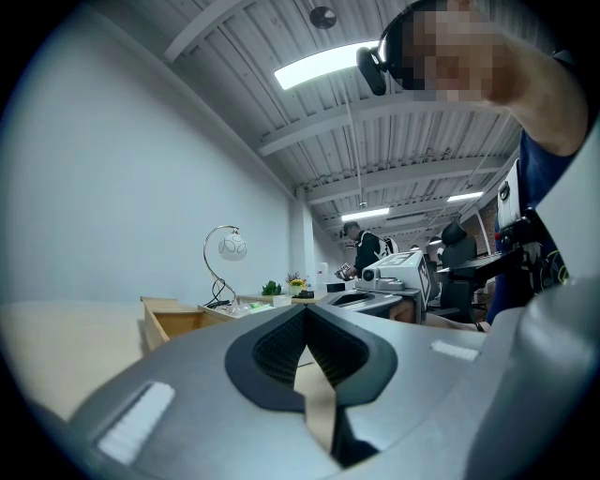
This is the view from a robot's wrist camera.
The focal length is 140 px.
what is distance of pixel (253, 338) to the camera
5.9 cm

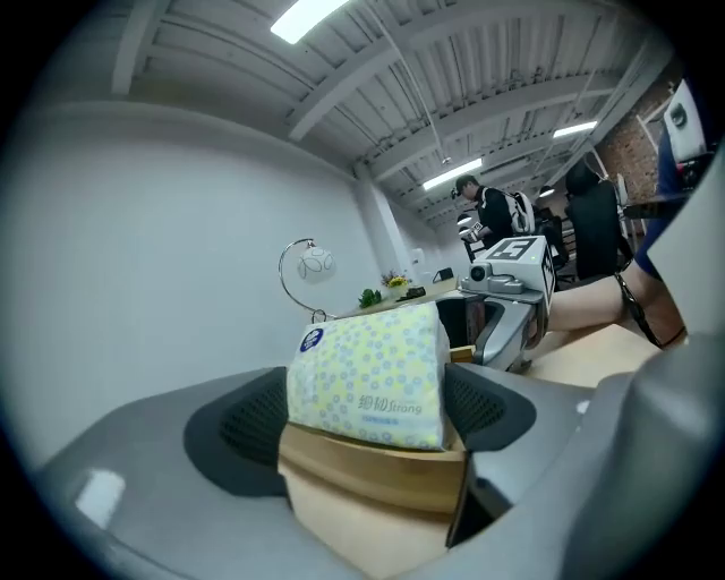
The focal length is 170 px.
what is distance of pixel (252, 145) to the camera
118.4 cm

